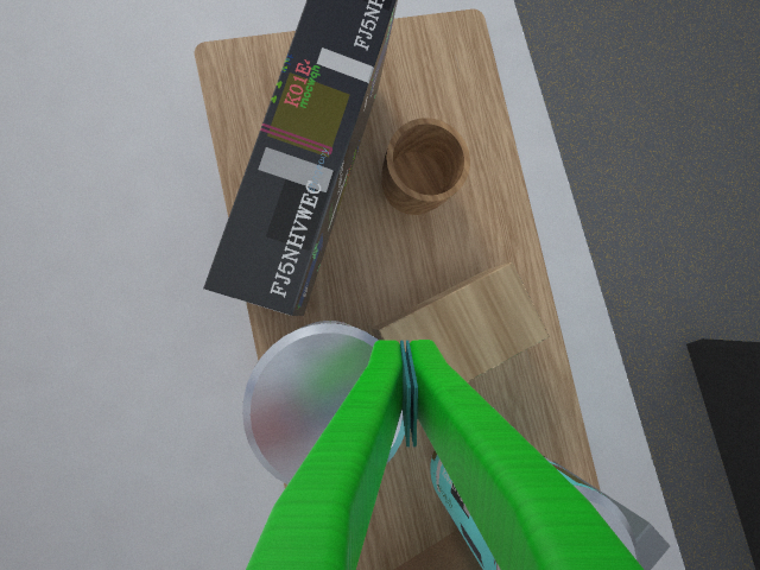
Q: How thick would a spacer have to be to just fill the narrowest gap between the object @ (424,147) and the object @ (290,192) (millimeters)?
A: 20 millimetres
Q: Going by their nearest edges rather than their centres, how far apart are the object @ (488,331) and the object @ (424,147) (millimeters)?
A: 55 millimetres
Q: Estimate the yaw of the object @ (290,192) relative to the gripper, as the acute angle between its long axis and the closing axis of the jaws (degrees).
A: 72°
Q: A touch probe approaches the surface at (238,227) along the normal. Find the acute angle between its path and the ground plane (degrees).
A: 90°
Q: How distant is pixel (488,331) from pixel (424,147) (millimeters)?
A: 137 millimetres
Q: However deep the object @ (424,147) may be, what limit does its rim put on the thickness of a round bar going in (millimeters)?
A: 46 millimetres
